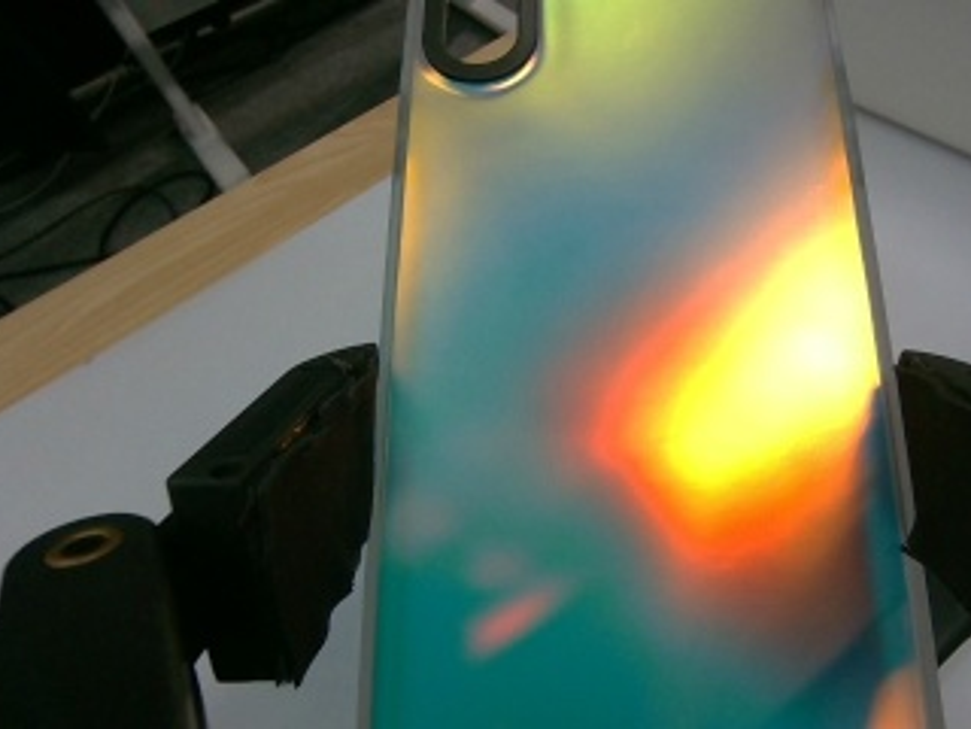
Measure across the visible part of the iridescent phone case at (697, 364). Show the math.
Actual span ~ 6.4 cm
Edge pixels: (386, 364), (884, 364)
Apparent span = 884 - 386 = 498 px
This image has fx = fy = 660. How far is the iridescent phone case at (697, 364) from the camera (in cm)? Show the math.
Distance = focal length * actual span / apparent span = 660 * 6.4 / 498 = 8.5 cm
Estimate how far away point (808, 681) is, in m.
0.078
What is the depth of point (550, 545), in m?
0.079
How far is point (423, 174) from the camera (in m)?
0.091
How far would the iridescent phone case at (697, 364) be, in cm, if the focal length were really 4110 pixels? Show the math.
Distance = focal length * actual span / apparent span = 4110 * 6.4 / 498 = 52.8 cm
